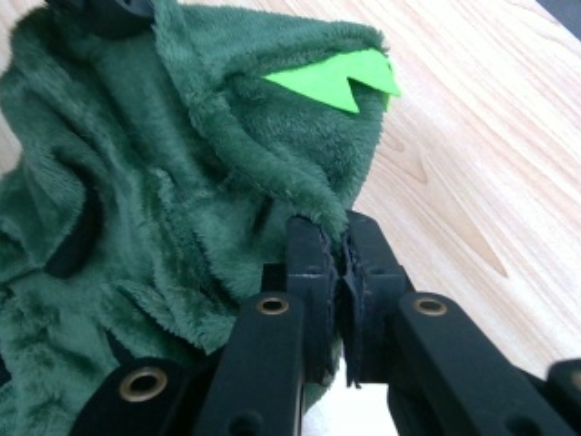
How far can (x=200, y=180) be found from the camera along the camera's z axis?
0.359ft

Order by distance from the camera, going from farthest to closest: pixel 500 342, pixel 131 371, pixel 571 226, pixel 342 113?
pixel 571 226, pixel 500 342, pixel 342 113, pixel 131 371

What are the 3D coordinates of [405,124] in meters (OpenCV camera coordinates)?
(0.076, -0.062, 0.258)

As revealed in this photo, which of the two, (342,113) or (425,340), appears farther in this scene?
(342,113)

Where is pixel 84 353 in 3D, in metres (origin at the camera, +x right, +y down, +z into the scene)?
(-0.084, 0.055, 0.161)

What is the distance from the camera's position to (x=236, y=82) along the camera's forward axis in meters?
0.09

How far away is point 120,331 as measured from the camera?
0.435ft

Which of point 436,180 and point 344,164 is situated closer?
point 344,164

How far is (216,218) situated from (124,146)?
0.109 ft

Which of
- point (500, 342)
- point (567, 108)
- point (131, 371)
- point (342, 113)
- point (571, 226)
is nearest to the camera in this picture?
point (131, 371)

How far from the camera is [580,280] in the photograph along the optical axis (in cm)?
23.0

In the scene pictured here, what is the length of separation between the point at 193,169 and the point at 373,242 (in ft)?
0.18

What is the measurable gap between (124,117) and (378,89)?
7.3 cm

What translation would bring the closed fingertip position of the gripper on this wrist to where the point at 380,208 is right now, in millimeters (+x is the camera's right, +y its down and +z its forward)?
(43, -12, 123)

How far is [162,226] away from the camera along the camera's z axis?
11.0 centimetres

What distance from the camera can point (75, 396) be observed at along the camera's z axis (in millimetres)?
161

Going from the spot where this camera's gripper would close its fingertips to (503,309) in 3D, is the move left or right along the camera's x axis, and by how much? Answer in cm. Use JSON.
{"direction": "right", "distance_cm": 11.0}

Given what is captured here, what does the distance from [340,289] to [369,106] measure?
0.04m

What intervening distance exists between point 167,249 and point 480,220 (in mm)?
197

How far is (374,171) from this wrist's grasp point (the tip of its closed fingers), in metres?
0.14

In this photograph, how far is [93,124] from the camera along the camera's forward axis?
0.358ft

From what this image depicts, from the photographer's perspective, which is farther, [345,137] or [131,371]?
[345,137]

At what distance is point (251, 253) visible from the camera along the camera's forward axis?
0.11 metres

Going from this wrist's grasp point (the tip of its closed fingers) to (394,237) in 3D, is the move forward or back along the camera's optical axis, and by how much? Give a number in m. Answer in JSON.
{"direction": "forward", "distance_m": 0.117}

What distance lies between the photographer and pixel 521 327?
217mm

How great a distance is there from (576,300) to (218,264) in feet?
0.73

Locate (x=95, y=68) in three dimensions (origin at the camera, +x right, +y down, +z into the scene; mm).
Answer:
(-58, -44, 116)
